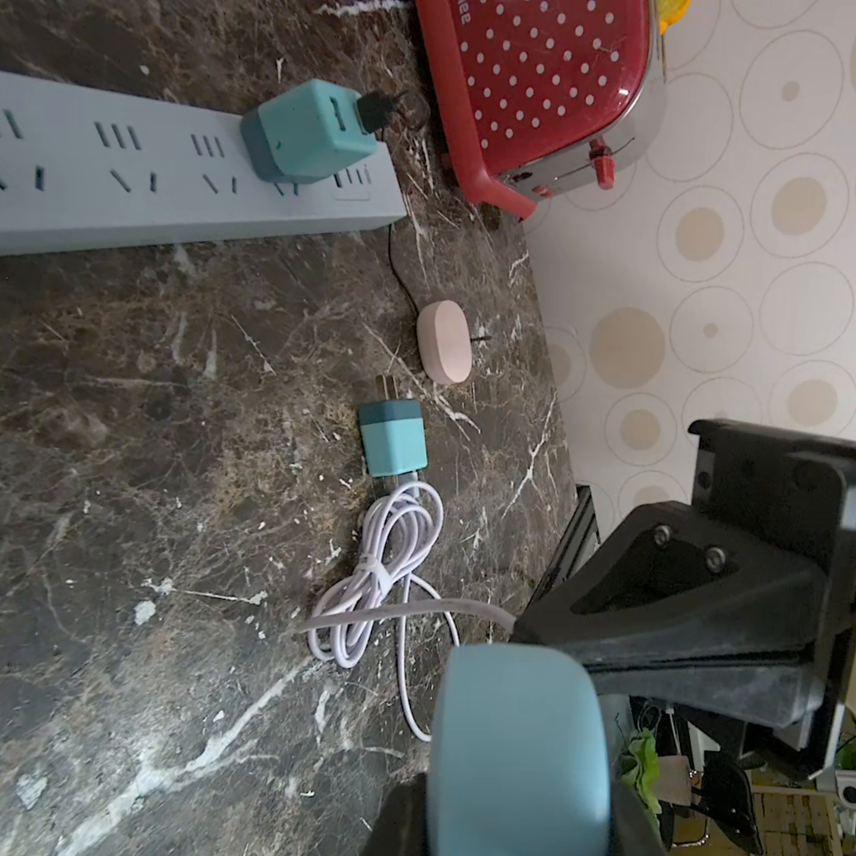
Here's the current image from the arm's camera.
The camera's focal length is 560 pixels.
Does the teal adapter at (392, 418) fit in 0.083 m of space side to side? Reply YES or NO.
YES.

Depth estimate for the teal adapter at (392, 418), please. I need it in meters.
The camera is 0.351 m from the teal adapter at (392, 418).

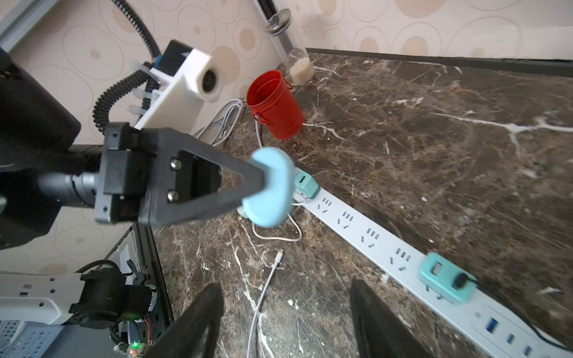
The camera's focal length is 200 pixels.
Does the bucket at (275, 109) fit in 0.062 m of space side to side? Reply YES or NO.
NO.

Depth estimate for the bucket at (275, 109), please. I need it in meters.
The camera is 0.430 m from the bucket at (275, 109).

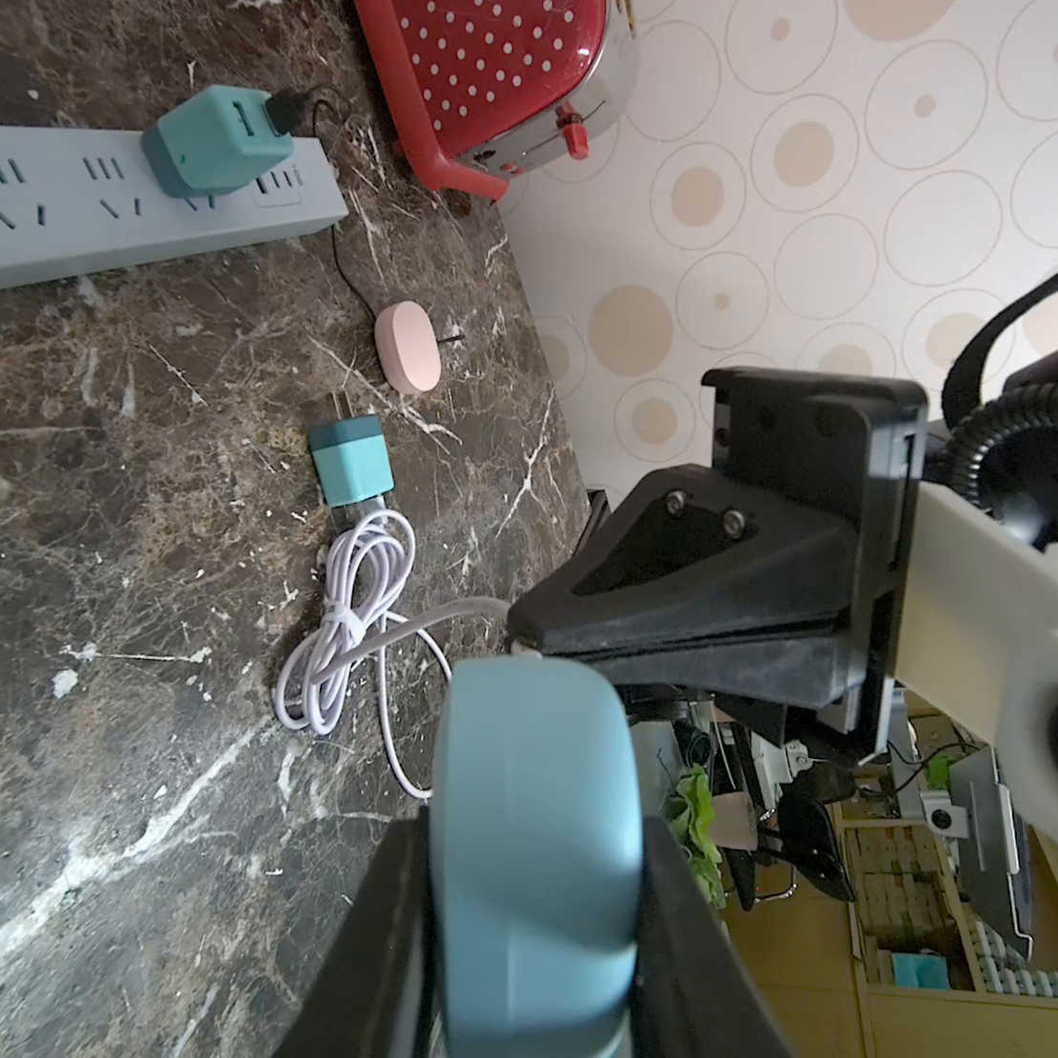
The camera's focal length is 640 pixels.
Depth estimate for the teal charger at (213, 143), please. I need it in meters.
The camera is 0.257 m from the teal charger at (213, 143).

